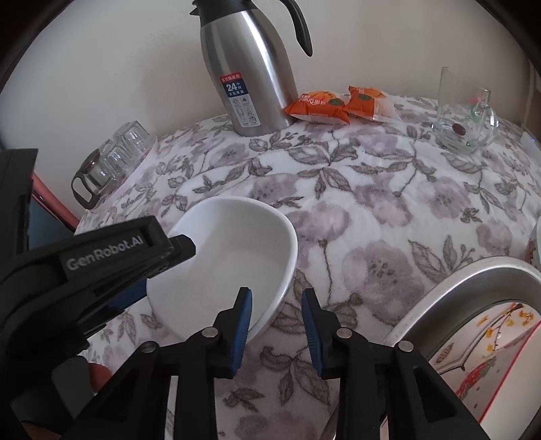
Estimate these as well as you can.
**Which of these is closer to the viewer: the metal basin located at column 449, row 281 or the white bowl located at column 233, row 257?**
Looks like the metal basin.

**Quick one: depth of point column 331, row 79?**
Estimated at 32.8 cm.

**Please report the distance between the lens and the floral tablecloth located at column 388, row 216.**
Looks like 17.9 cm.

